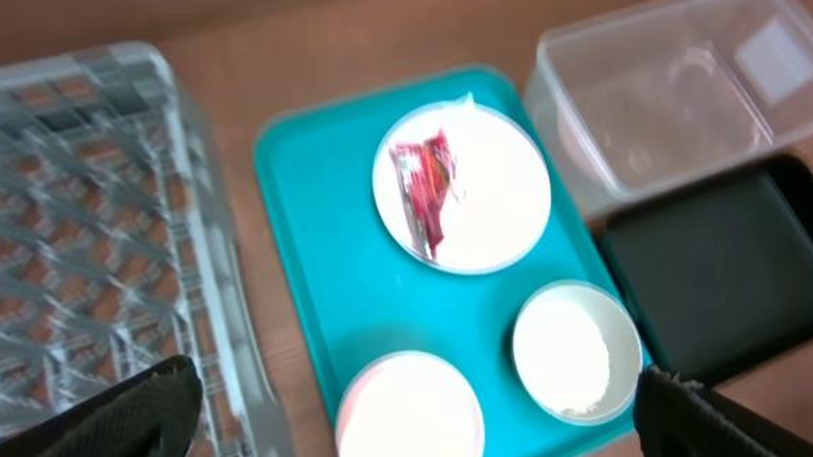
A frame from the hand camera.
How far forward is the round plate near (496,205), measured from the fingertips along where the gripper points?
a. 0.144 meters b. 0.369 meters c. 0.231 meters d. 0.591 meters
b.
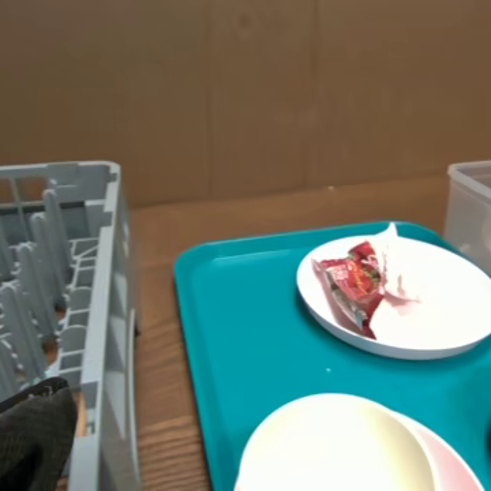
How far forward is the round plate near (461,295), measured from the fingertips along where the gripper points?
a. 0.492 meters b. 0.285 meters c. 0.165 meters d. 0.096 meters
b.
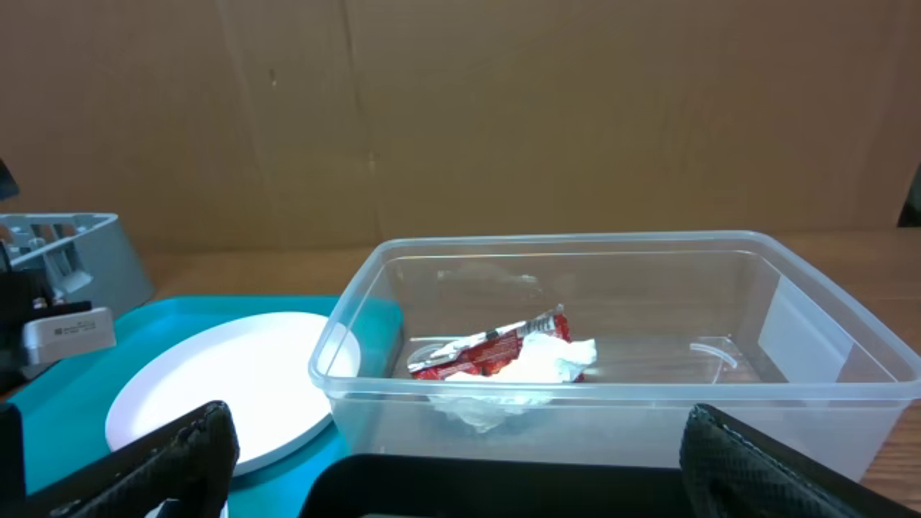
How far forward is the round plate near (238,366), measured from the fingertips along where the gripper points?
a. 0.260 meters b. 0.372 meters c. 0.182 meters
a.
